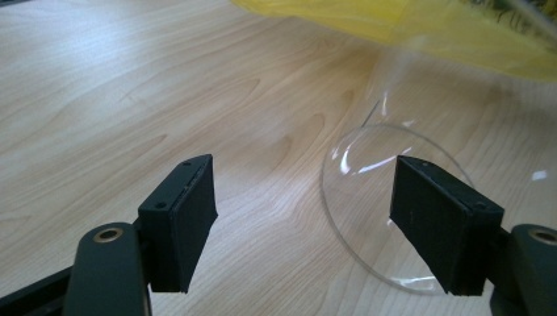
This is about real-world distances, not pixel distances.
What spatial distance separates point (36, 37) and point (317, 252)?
0.280 m

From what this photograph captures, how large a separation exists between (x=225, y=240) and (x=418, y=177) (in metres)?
0.128

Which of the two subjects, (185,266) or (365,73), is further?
(365,73)

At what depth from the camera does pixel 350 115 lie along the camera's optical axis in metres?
0.261

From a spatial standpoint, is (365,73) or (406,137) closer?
(406,137)

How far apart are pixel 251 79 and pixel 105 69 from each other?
0.120m

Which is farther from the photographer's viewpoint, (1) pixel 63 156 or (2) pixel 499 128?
(2) pixel 499 128

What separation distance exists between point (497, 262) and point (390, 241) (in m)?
0.143

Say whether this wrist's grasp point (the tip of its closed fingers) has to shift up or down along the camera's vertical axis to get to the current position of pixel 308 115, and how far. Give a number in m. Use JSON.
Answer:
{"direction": "up", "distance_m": 0.045}

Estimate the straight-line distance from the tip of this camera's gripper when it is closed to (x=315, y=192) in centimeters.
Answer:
10.1

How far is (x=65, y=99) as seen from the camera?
0.686 feet

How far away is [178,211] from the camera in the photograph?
0.226 ft

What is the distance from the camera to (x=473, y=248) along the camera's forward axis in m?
0.070

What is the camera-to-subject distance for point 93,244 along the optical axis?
6.2cm

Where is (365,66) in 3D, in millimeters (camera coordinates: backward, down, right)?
(-304, -98, 93)

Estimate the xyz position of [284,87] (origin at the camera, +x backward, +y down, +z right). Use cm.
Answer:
(-26.2, -6.5, 0.5)

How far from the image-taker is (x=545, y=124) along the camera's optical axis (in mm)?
320

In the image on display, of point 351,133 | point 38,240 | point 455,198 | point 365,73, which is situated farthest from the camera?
point 365,73

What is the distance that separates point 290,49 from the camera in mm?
293

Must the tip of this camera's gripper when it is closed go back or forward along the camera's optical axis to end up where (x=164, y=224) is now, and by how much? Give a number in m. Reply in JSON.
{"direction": "back", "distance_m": 0.047}

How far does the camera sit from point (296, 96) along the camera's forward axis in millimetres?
259

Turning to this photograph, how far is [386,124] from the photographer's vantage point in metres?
0.265

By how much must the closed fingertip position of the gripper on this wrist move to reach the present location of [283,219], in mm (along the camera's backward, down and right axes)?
(-82, 34, -6)

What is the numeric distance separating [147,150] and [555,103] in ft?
1.505

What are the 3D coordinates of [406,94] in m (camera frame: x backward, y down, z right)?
(-0.295, -0.066, 0.133)

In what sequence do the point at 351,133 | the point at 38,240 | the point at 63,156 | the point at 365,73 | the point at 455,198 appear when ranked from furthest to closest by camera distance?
the point at 365,73, the point at 351,133, the point at 63,156, the point at 38,240, the point at 455,198

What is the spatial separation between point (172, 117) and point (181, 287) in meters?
0.171
